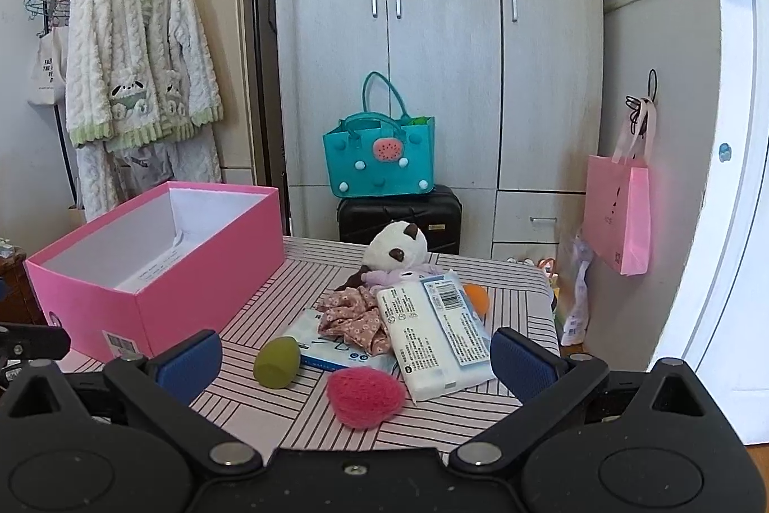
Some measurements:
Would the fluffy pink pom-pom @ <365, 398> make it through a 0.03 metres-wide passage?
nope
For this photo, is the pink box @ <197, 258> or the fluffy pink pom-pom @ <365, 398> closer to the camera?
Should be the fluffy pink pom-pom.
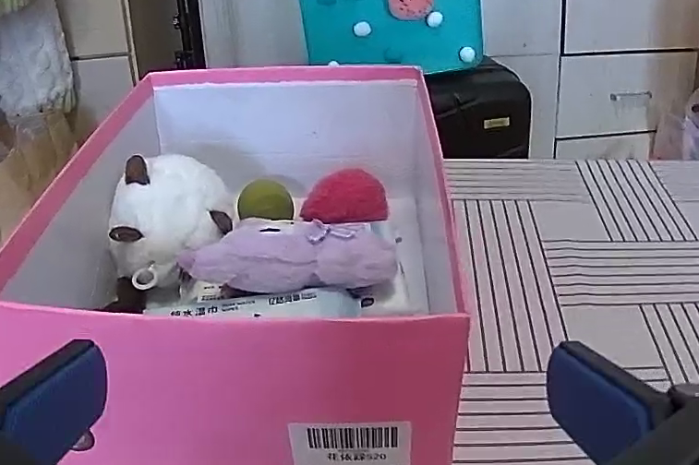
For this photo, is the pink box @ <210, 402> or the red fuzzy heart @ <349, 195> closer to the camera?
Should be the pink box.
